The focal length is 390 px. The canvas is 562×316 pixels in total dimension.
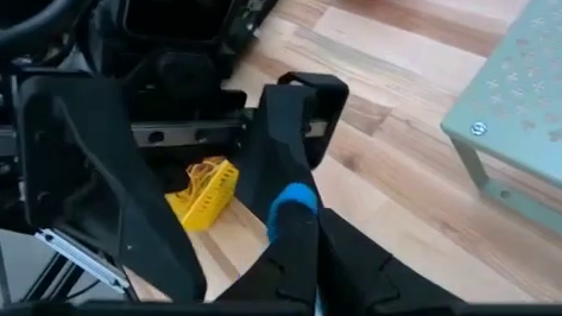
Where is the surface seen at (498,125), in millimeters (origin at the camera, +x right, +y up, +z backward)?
(133, 20, -235)

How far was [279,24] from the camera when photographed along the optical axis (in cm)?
59.4

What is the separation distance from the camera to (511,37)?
250 millimetres

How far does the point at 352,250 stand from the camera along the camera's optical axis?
7.8 cm

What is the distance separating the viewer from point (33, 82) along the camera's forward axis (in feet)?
0.380

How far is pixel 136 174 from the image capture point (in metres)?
0.115

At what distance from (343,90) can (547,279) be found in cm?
24.4

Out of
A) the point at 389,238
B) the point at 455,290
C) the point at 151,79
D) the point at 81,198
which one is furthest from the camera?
the point at 389,238

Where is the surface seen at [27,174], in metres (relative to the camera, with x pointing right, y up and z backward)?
(-0.085, -0.005, -0.128)

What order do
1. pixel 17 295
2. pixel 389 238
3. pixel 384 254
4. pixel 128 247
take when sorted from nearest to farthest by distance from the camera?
pixel 384 254 → pixel 128 247 → pixel 389 238 → pixel 17 295

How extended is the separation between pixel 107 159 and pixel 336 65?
423mm

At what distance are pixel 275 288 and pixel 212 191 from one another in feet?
1.389

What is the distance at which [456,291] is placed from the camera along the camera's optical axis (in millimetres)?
335

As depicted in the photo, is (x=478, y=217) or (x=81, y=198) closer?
(x=81, y=198)

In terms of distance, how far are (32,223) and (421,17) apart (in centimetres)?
45.2

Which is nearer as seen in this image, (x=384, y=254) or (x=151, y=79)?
(x=384, y=254)

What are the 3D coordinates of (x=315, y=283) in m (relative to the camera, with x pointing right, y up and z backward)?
(0.006, -0.022, -0.067)

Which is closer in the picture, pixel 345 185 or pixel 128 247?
pixel 128 247

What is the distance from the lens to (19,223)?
533 millimetres

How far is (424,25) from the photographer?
45.2cm

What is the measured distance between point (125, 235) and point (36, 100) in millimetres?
50

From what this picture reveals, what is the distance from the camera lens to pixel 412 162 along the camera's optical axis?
0.400m

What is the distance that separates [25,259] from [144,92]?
9.512ft
